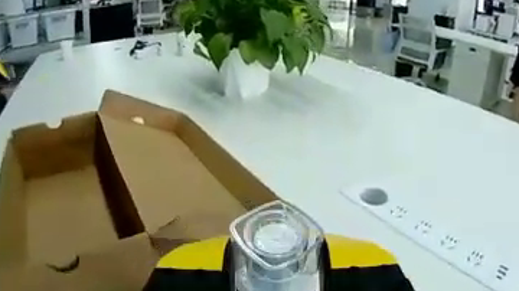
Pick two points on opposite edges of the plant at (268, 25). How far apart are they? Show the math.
Actual size ~ 36.5 cm
Edges: (178, 21), (330, 29)
Apparent size = sqrt((330 - 178)**2 + (29 - 21)**2) = 152 px
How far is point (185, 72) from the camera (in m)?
0.94
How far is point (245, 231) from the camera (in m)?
0.10
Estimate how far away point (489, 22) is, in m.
4.17
